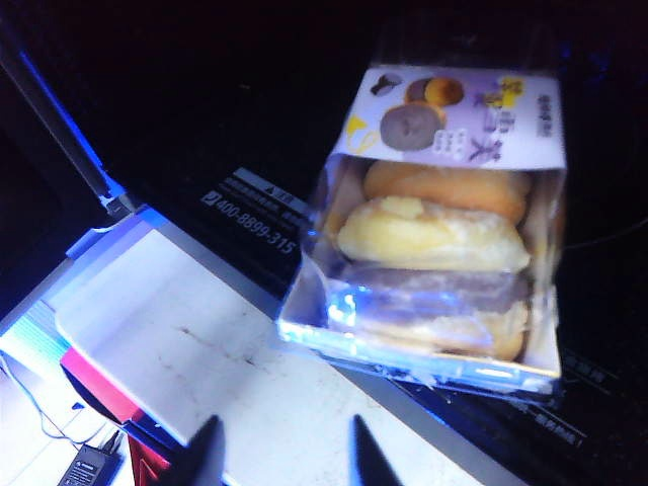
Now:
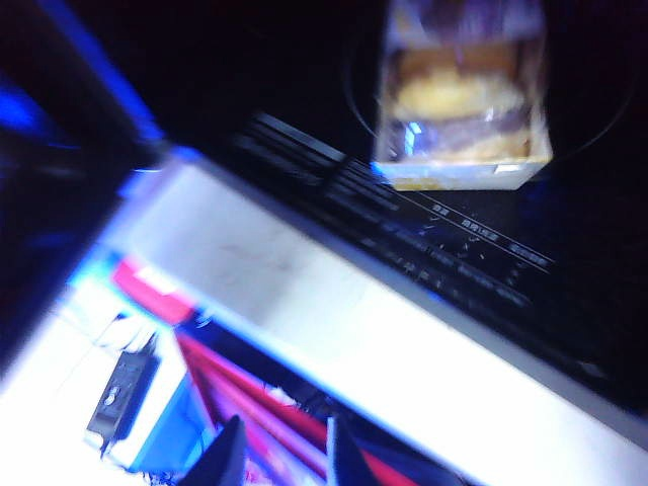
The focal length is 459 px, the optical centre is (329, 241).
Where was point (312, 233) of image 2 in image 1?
hidden
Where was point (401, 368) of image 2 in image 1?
out of view
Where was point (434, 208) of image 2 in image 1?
hidden
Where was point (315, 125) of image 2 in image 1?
[299, 183]
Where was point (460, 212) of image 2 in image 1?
hidden
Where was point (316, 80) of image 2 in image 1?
[306, 135]
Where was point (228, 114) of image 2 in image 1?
[198, 167]
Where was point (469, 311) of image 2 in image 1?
[496, 447]
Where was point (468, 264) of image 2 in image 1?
hidden
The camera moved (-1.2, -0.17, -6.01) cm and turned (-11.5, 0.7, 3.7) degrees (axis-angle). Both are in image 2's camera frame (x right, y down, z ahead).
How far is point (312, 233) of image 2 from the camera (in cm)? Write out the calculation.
Match in image 1: hidden, so can't triangulate
Depth ≈ 26.0 cm
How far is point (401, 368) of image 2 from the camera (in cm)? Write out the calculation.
Match in image 1: out of view, so can't triangulate
Depth ≈ 24.3 cm
